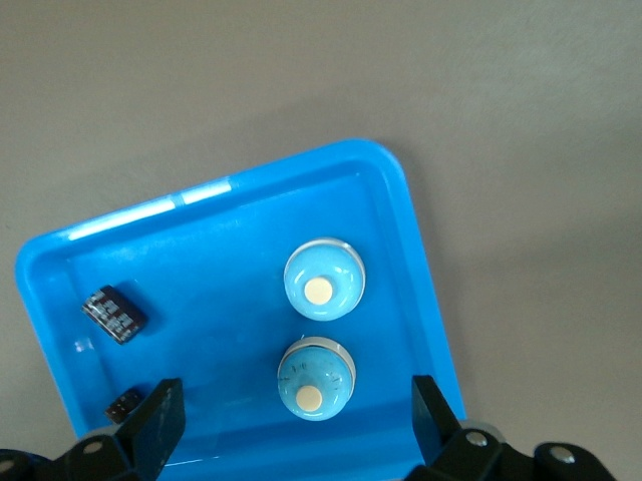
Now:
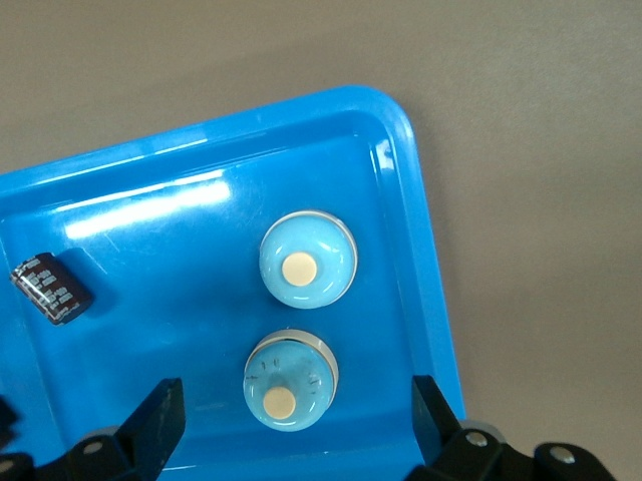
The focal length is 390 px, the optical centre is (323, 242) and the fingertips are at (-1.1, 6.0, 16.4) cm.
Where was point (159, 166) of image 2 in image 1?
[194, 211]
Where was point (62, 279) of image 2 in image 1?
[123, 306]
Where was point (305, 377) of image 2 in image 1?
[328, 376]
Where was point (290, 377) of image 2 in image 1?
[317, 376]
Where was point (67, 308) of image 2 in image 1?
[130, 330]
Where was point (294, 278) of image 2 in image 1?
[314, 298]
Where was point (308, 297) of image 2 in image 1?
[327, 311]
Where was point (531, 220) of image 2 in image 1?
[509, 235]
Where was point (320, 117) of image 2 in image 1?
[327, 166]
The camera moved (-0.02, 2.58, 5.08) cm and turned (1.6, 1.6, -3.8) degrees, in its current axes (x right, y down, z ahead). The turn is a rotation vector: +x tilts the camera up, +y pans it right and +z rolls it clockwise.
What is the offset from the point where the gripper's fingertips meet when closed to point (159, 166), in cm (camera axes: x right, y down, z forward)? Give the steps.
In image 1: (194, 211)
Lens distortion: small
Without the rotation = (194, 211) rotated by (-1.6, -1.6, 3.8) degrees = (184, 213)
Disparity in y = 213 − 166 = 47 px
Pixels from centre = 213 − 242 = -29 px
Depth = (focal length × move down − pixels from centre × move ahead) / disparity = (390 × 2.58 − (-29) × 5.08) / 47 = (1006.2 − (-147.32)) / 47 = 1153.52 / 47 = 24.5 cm
Right of the camera = (x − centre x) × depth / focal length = (159 − 323) × 24.5 / 390 = -10.3 cm
Down from the camera = (y − centre y) × depth / focal length = (166 − 242) × 24.5 / 390 = -4.8 cm
Offset = (right, down, depth) − fingertips = (-10.3, -4.8, 24.5) − (-1.1, 6.0, 16.4) = (-9.2, -10.8, 8.1) cm
Between the fingers? no
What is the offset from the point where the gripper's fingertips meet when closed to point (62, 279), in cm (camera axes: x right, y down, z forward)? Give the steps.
In image 1: (123, 306)
Lens distortion: small
Without the rotation = (123, 306) rotated by (-1.6, -1.6, 3.8) degrees = (104, 304)
Disparity in x = 104 − 62 = 42 px
Pixels from centre = 104 − 323 = -219 px
Depth = (focal length × move right − pixels from centre × move ahead) / disparity = (390 × (-0.02) − (-219) × 5.08) / 42 = (-7.8 − (-1112.52)) / 42 = 1104.72 / 42 = 26.3 cm
Right of the camera ≈ -17.9 cm
Down from the camera ≈ 2.5 cm
Offset = (right, down, depth) − fingertips = (-17.9, 2.5, 26.3) − (-1.1, 6.0, 16.4) = (-16.8, -3.5, 9.9) cm
Between the fingers? no
